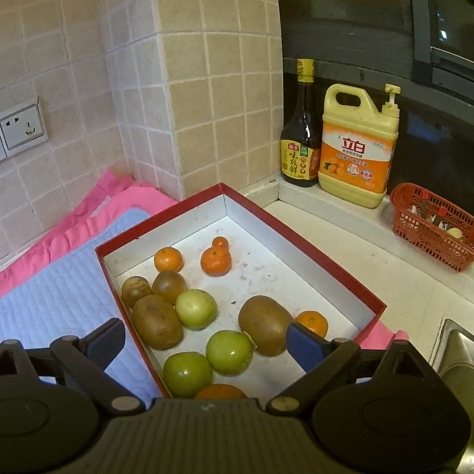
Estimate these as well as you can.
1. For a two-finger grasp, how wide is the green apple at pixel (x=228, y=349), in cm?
Approximately 4.7 cm.
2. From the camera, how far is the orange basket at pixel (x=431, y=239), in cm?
The orange basket at pixel (x=431, y=239) sits about 33.4 cm away.
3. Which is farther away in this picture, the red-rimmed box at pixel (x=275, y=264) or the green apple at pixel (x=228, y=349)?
Farther: the red-rimmed box
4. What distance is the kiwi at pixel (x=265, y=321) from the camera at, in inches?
Its depth is about 10.4 in.
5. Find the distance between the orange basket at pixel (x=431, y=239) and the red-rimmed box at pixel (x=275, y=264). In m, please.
Estimated: 0.280 m.
